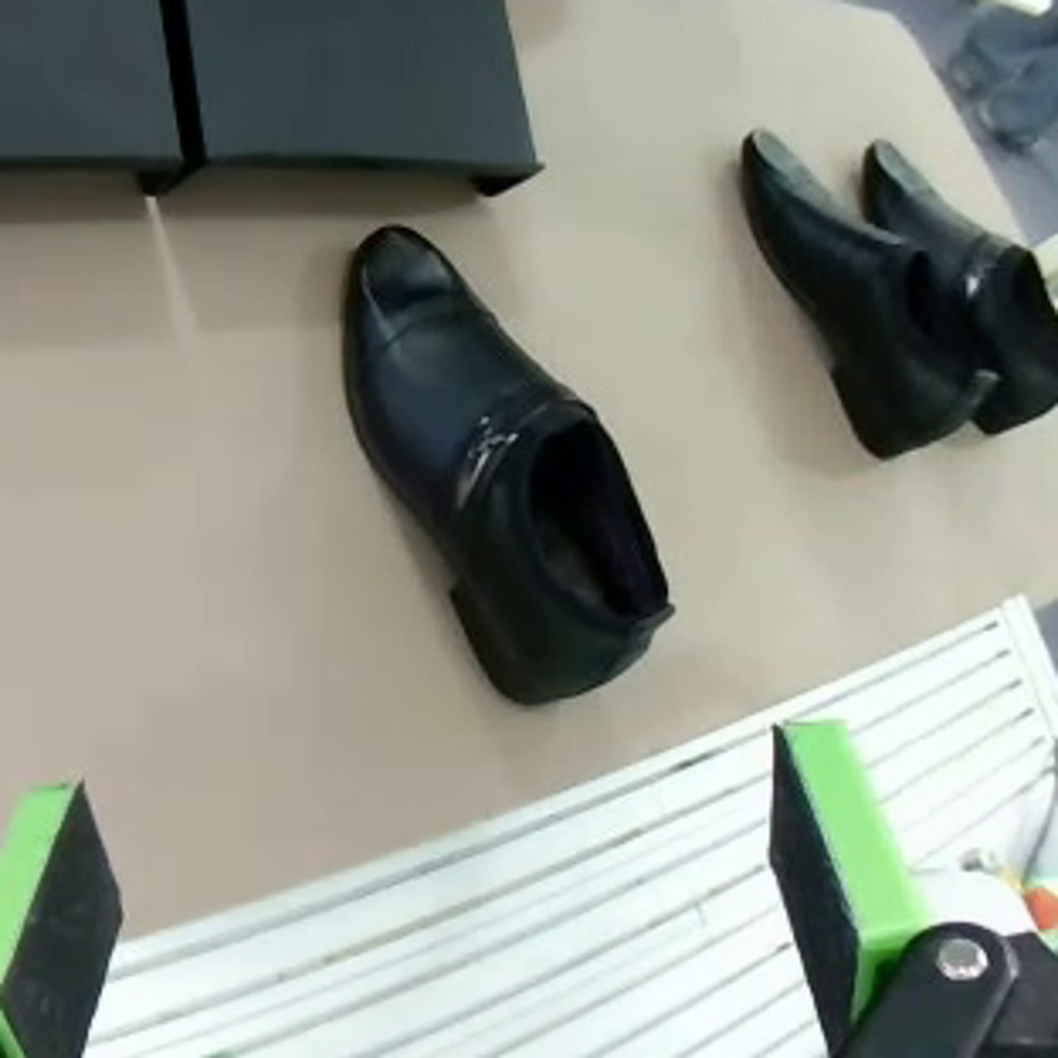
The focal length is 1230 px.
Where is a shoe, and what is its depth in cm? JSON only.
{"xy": [500, 462], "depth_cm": 57.1}
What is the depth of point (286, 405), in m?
0.629
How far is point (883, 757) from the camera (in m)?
0.919
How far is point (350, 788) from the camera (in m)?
0.555
